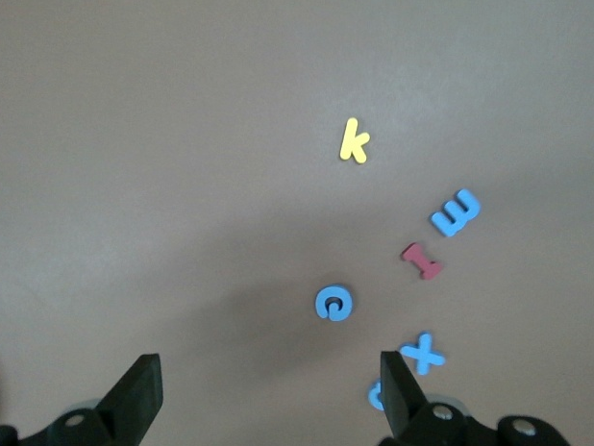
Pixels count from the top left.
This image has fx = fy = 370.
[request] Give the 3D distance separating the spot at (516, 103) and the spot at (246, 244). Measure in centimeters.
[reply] 25.0 centimeters
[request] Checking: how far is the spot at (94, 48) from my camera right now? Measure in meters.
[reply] About 0.319 meters from the camera.
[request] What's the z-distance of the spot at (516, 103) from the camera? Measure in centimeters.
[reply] Estimated at 29.3 centimeters.
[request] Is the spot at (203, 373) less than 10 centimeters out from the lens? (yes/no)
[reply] no
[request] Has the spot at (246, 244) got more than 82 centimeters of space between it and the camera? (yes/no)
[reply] no
